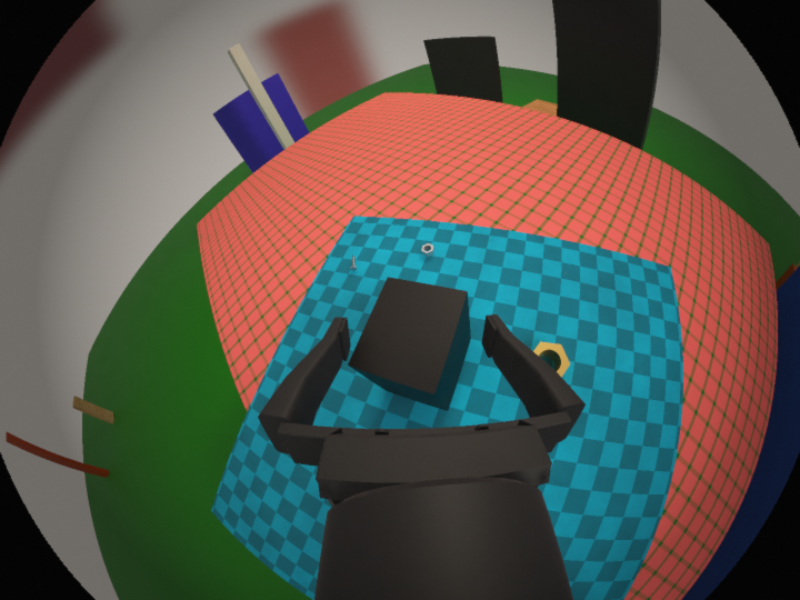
1. How far above or below the gripper's pointing line does the nut at pixel (555, 356) sit in the in-hand camera?
down by 35 millimetres
2. How far must the fingertips go to be at the block at pixel (416, 341)?
about 11 millimetres
3. Forward gap along the approach axis between gripper tips and the nut at pixel (555, 356)?
about 11 millimetres
4. Estimate the vertical offset, in the gripper's own frame, from the end-effector axis to the nut at pixel (428, 252).
up by 14 millimetres
5. How far to the left or right of where the gripper is pointing is the nut at pixel (428, 252)?
right by 20 millimetres
6. What's the distance between the gripper's fingertips and the spot at pixel (591, 221)?
about 271 millimetres
